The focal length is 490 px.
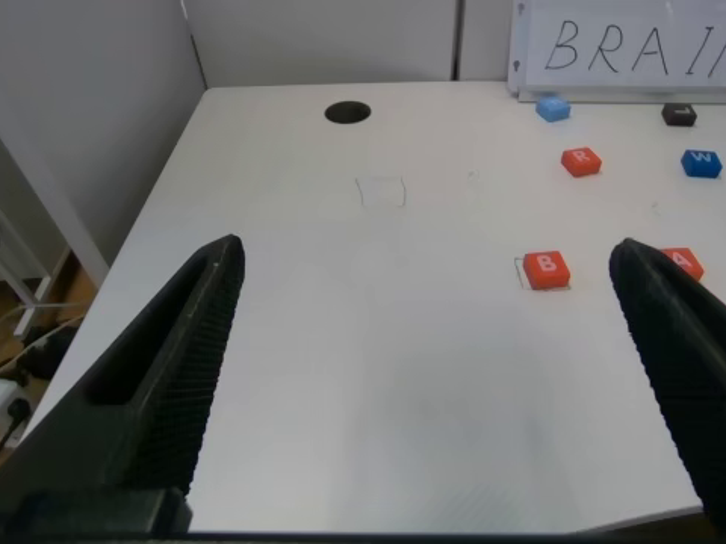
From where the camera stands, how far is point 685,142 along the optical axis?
0.542 metres

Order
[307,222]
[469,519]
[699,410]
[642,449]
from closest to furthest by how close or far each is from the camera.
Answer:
[699,410] → [469,519] → [642,449] → [307,222]

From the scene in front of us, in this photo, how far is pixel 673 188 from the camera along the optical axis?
0.485m

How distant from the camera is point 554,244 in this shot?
1.432 feet

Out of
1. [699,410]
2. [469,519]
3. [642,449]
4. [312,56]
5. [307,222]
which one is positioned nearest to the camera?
[699,410]

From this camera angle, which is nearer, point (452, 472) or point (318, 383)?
point (452, 472)

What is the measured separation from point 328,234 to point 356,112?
23.2 cm

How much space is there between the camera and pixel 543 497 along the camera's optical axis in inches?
11.21

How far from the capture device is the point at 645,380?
0.335m

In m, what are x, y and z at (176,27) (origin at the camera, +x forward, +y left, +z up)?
(0.660, 0.249, 0.327)

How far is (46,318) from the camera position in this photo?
4.278 feet

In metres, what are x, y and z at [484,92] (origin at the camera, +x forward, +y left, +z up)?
(0.644, -0.163, 0.240)

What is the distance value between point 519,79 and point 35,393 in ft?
3.901

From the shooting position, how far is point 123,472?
0.068 meters

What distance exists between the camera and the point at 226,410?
33.7 cm

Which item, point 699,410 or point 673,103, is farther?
point 673,103

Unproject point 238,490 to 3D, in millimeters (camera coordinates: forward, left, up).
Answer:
(299, 75, -132)

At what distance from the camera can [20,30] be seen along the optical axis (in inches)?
16.54

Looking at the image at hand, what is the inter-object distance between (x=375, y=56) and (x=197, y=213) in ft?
1.120

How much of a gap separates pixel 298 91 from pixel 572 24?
0.362 m

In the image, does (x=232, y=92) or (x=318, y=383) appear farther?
(x=232, y=92)

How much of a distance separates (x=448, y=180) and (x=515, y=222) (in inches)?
3.55

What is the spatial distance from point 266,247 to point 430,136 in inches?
9.75
